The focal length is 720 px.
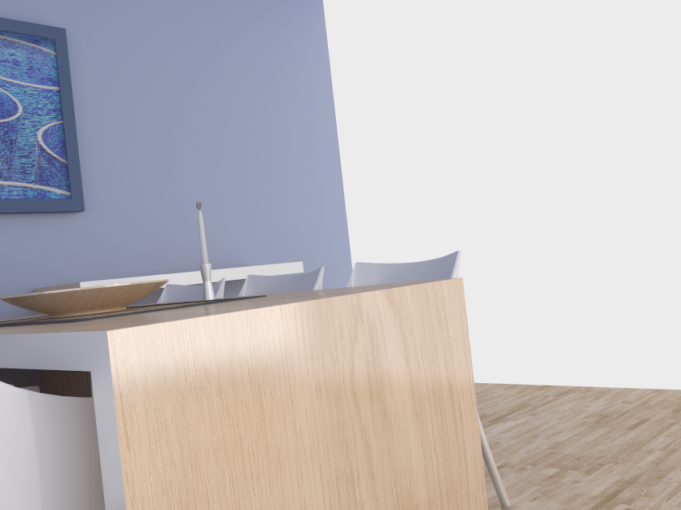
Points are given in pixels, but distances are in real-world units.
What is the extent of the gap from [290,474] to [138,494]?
329 mm

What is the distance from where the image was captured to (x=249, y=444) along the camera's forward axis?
1.35 m

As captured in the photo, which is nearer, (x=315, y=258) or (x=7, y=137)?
(x=7, y=137)

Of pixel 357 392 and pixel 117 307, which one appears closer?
pixel 357 392

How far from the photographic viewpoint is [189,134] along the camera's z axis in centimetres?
414

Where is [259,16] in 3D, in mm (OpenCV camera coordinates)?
(-514, -1508, 4595)

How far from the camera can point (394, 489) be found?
1622mm

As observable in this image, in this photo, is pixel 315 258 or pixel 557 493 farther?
pixel 315 258

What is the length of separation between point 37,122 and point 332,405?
8.45 ft

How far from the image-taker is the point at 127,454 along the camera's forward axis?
3.85 ft

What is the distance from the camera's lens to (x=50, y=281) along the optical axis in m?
3.49

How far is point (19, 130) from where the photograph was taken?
3385 mm

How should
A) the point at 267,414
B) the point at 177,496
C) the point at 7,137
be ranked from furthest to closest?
the point at 7,137, the point at 267,414, the point at 177,496

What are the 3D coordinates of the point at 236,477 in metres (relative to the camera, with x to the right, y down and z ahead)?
(-0.19, 0.41, 1.32)

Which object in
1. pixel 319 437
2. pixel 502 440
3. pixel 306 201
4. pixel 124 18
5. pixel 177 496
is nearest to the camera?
pixel 177 496

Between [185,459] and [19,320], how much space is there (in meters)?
1.53

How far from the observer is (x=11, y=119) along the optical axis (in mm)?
3365

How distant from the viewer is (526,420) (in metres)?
3.24

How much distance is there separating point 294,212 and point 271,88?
0.80 m

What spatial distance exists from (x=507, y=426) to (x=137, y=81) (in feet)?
8.56

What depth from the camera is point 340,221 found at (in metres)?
4.96

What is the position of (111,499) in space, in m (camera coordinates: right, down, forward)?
(-0.37, 0.40, 1.19)

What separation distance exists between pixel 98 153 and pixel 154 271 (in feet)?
2.21
